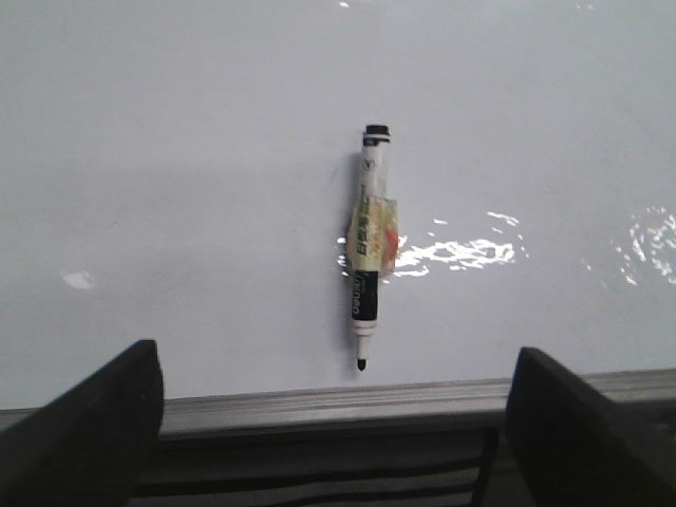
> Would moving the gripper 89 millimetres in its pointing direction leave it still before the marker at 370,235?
yes
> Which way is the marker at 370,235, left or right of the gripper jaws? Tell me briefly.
Right, judging by the image.
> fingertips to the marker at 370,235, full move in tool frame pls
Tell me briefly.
You'd move 20 millimetres right, 27 millimetres down and 163 millimetres forward.
